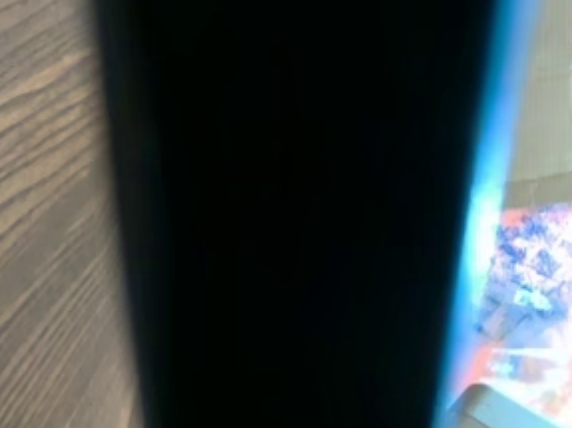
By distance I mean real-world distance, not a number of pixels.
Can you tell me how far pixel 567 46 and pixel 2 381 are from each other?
85.4 centimetres

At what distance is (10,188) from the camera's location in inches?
10.04

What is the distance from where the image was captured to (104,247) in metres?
0.33

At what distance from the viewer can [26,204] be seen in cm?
26.5

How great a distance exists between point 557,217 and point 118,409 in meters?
0.85

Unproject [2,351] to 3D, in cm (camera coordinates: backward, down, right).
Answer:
(-23.5, 5.0, -10.3)

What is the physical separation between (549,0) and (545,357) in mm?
602

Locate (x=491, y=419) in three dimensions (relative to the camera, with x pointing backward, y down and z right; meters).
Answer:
(-0.155, 0.049, 0.049)

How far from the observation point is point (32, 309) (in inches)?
10.13

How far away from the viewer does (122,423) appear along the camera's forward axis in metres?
0.32

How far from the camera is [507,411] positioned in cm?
15.7

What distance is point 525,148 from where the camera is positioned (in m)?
0.95

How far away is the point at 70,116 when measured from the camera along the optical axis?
31.3cm

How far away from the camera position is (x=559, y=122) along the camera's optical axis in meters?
0.93

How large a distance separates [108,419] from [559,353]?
99.0 cm

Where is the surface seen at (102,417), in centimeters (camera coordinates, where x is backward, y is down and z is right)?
(-30.2, 9.6, -8.6)

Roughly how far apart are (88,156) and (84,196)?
0.02m

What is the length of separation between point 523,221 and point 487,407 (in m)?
0.91
